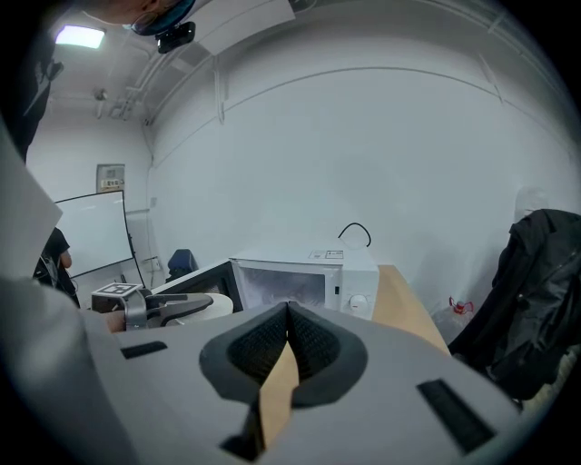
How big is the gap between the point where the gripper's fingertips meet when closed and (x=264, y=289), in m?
0.463

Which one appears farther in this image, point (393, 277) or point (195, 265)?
point (195, 265)

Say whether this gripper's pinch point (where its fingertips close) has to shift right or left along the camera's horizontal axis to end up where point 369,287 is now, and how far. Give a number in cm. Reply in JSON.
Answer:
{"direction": "right", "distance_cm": 17.6}

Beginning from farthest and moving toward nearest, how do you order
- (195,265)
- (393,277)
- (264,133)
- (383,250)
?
(195,265)
(264,133)
(383,250)
(393,277)

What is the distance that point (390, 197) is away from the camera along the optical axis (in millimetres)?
667

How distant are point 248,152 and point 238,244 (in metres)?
0.729

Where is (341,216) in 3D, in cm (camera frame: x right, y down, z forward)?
(30.6, -9.6, 78.4)

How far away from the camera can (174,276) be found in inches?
47.95

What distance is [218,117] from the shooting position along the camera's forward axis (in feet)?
3.066

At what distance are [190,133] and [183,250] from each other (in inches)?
52.76

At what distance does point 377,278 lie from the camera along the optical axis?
0.247m

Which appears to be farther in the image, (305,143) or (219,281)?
(305,143)

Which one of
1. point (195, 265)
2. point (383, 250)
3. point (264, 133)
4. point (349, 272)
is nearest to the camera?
point (349, 272)

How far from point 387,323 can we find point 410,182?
74.3 cm

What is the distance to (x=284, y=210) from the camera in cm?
89.6

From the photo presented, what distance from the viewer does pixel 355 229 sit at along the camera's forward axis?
771 millimetres

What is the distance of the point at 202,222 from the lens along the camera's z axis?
1193 mm

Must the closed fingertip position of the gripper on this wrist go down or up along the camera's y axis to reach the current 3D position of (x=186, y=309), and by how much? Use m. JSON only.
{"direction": "down", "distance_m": 0.053}

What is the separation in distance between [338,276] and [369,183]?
643 millimetres

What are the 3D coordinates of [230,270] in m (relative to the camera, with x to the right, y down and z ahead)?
(-0.186, 0.116, 0.396)

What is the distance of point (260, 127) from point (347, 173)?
0.692 m

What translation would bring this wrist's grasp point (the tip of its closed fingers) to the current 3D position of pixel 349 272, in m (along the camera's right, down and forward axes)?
(0.133, 0.032, 0.164)

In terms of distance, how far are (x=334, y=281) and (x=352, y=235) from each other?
1.801 feet

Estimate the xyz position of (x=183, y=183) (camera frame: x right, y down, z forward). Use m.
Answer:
(-1.146, -0.527, 1.213)

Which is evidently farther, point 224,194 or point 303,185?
point 224,194

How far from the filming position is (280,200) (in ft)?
2.933

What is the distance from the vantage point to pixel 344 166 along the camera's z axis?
28.41 inches
